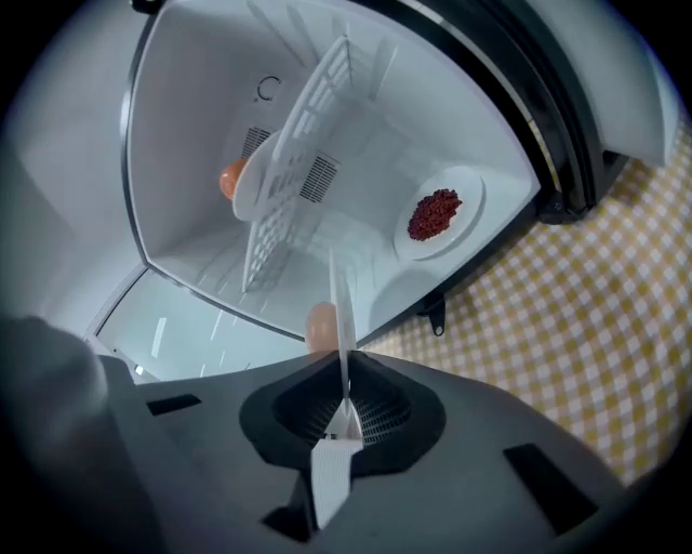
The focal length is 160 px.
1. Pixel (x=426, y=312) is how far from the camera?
approximately 0.220 meters
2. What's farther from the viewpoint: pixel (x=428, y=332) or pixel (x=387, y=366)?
pixel (x=428, y=332)
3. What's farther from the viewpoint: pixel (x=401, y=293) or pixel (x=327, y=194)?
pixel (x=327, y=194)
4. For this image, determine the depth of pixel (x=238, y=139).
approximately 0.228 meters
